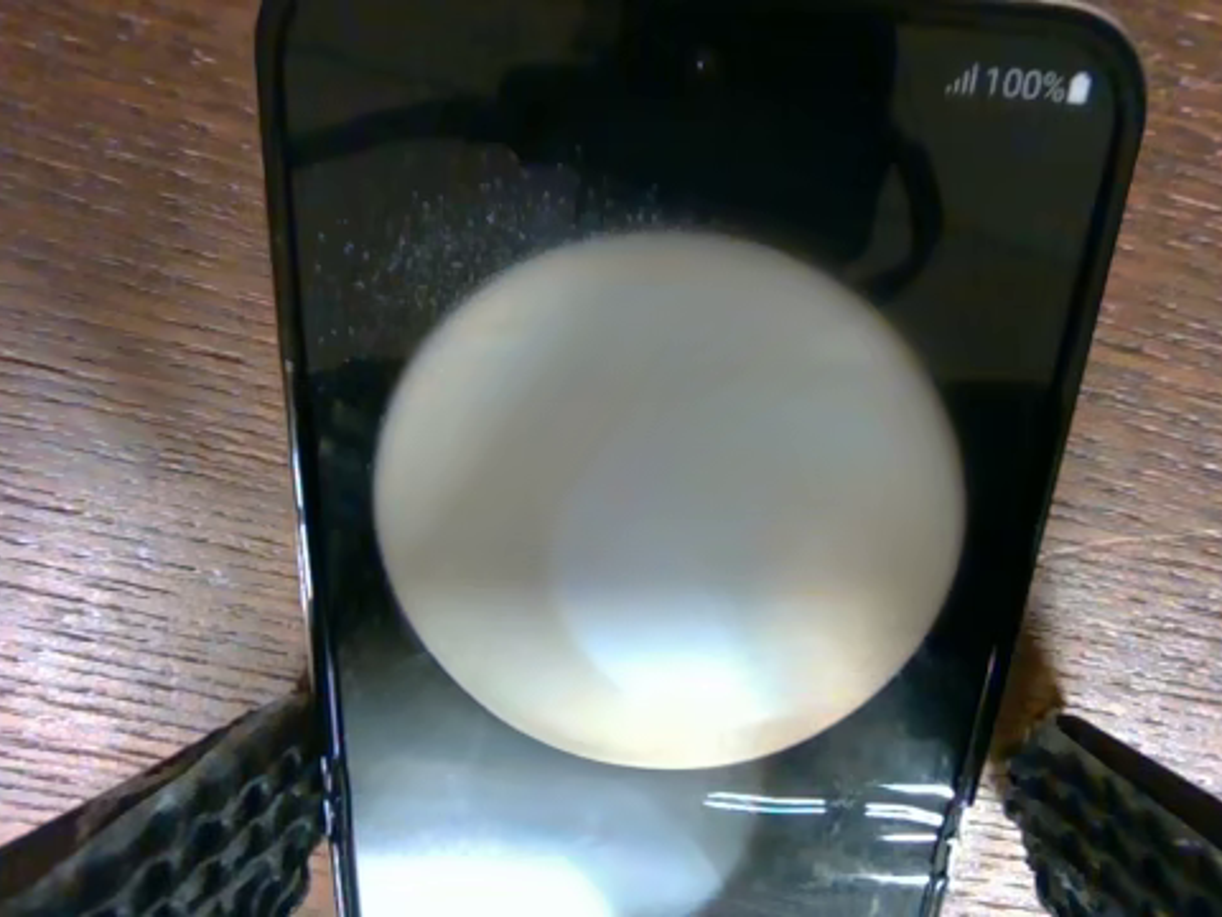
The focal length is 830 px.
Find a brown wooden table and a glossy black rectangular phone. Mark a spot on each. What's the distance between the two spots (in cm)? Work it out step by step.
Brown wooden table: at (29, 383), depth ~ 8.4 cm
Glossy black rectangular phone: at (614, 166), depth ~ 7.3 cm
Gap in the image plane ~ 6.4 cm
Depth gap = 8.4 - 7.3 = 1.1 cm
Straight-line distance = sqrt(gap in the image plane**2 + depth gap**2) = sqrt(6.4**2 + 1.1**2) = 6.5 cm
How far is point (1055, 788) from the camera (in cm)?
9.3
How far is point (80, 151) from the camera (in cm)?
7.6
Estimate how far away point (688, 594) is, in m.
0.08
